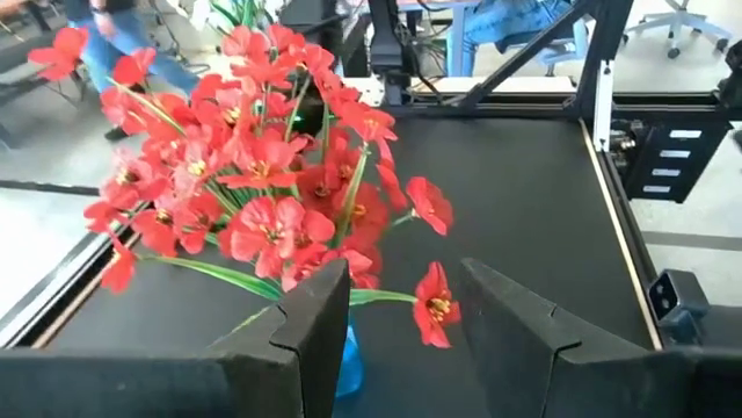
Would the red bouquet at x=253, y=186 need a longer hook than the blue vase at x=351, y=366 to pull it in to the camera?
no
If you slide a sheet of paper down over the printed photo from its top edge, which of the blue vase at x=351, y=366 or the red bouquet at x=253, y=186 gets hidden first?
the red bouquet
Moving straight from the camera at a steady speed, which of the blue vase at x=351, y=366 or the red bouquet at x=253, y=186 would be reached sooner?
the red bouquet
